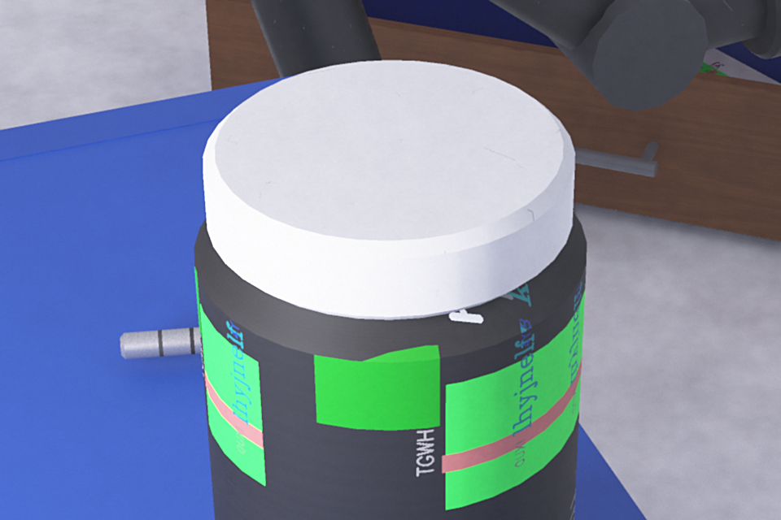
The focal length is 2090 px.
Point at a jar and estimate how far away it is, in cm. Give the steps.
Pixel: (391, 300)
Edge pixels: (196, 290), (584, 290)
Apparent span = 584 - 196 = 388 px
Real span: about 6.5 cm
Distance = focal length * real span / apparent span = 2090 * 6.5 / 388 = 35.0 cm
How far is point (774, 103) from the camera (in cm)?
142.1
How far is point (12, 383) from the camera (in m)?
0.497
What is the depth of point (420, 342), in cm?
33.1
